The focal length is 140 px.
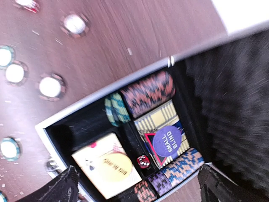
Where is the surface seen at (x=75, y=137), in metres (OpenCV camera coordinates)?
(-0.087, 0.053, 0.184)

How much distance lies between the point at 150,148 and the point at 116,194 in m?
0.098

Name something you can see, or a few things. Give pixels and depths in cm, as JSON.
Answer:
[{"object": "lid", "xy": [235, 110], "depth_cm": 13.1}]

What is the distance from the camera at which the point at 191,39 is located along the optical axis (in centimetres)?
25.8

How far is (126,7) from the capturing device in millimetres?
217

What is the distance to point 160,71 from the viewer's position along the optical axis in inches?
7.90

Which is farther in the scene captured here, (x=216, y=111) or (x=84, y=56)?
(x=84, y=56)

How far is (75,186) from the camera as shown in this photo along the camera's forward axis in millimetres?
84

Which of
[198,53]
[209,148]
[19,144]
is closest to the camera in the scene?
[198,53]

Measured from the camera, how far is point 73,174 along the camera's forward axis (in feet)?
0.280

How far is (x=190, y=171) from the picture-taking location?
0.207 m

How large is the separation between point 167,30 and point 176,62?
0.284ft

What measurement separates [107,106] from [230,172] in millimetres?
219

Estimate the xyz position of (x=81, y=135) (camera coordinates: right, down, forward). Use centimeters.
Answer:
(-7.9, 5.0, 18.8)

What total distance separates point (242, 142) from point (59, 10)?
13.05 inches

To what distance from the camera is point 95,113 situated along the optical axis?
7.46 inches

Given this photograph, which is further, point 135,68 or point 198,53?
point 135,68

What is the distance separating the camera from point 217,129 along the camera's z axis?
185mm
